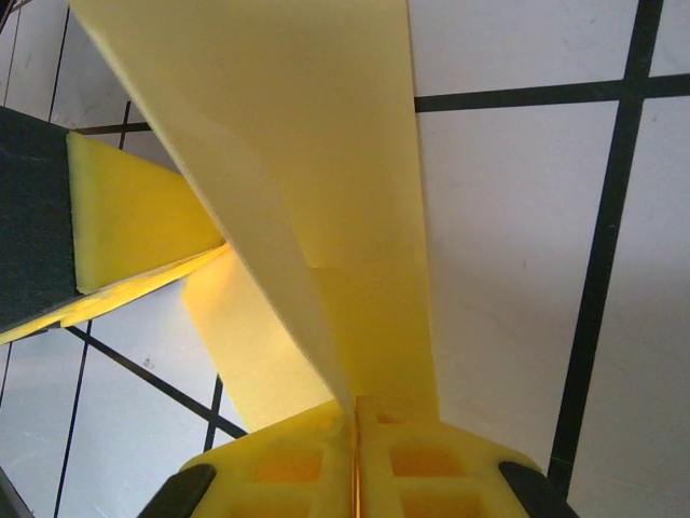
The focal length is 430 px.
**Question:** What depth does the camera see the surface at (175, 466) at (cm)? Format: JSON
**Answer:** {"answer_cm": 14.9}

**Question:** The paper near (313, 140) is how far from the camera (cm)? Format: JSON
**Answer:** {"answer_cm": 10.8}

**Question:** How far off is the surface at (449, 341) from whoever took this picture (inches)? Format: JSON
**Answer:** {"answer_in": 3.7}

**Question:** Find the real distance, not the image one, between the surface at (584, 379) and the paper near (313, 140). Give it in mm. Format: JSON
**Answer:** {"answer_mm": 80}

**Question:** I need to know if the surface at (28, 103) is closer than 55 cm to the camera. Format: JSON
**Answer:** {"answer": true}

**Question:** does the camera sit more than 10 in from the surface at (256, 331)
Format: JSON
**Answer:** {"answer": false}

